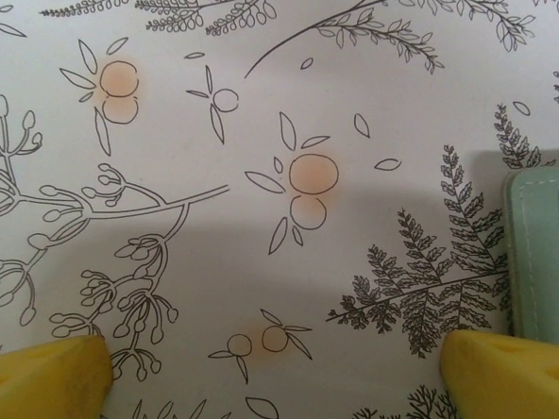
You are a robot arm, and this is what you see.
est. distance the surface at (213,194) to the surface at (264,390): 5.2 centimeters
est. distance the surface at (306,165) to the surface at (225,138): 2.3 centimeters
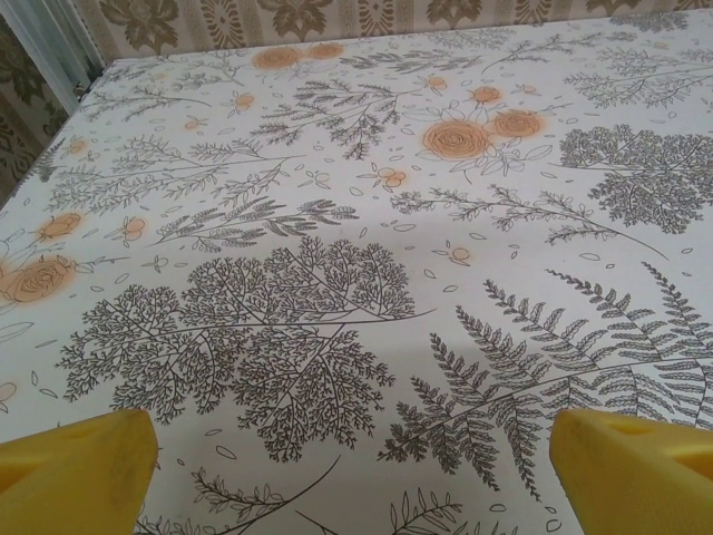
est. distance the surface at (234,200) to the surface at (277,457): 14.7 centimeters
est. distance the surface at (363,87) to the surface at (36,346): 25.4 centimeters
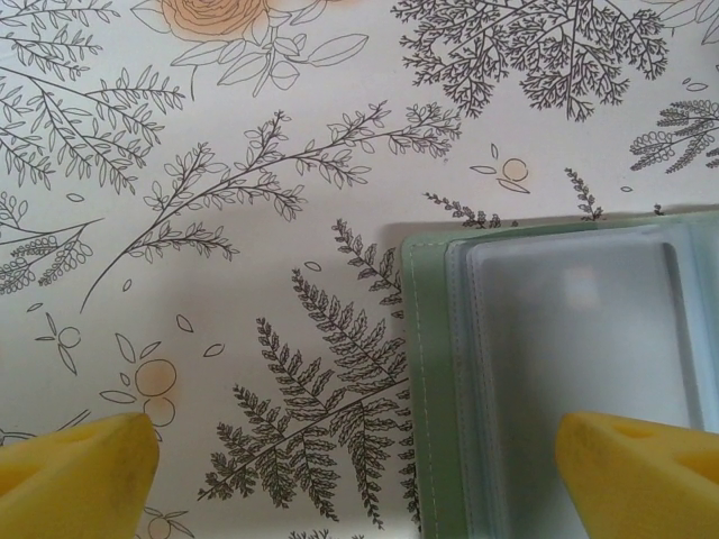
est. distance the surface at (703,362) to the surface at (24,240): 20.5 centimeters
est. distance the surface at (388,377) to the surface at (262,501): 5.1 centimeters
